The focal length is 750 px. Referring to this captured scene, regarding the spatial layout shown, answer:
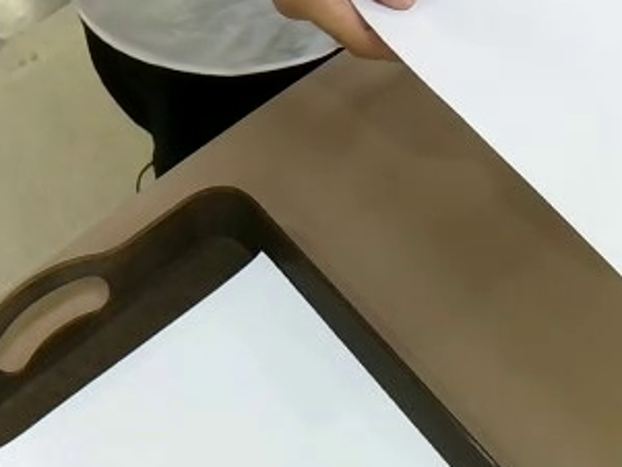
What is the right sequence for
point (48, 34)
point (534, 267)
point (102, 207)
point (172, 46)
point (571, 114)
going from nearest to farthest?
point (571, 114) → point (534, 267) → point (172, 46) → point (102, 207) → point (48, 34)

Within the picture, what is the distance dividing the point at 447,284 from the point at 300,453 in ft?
0.462

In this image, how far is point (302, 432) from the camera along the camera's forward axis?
1.367ft

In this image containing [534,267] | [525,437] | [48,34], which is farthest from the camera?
[48,34]

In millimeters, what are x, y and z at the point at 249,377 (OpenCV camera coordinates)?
(-36, 84, 430)

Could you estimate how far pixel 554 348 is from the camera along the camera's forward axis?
44.7 cm

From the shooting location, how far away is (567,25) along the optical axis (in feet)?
1.136

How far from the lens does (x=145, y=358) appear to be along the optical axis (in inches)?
17.07

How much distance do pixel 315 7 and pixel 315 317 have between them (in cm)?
18.7

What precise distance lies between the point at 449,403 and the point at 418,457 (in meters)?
0.039

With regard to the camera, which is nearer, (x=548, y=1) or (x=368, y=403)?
(x=548, y=1)

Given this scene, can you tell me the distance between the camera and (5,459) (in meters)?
0.404

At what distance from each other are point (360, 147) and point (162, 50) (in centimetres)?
24.1

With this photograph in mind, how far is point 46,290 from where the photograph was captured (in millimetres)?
423

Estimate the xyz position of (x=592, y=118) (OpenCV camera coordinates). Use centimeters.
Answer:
(13.0, -5.5, 32.9)

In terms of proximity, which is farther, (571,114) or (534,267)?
(534,267)

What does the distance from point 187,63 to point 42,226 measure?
882 millimetres

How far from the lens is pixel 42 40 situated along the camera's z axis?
1627 millimetres

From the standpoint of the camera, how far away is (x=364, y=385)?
1.408 feet

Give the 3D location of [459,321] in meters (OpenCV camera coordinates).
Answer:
(0.092, 0.054, 0.453)

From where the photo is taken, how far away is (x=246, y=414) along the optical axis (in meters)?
0.420

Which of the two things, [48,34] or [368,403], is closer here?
[368,403]

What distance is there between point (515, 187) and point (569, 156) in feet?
0.570
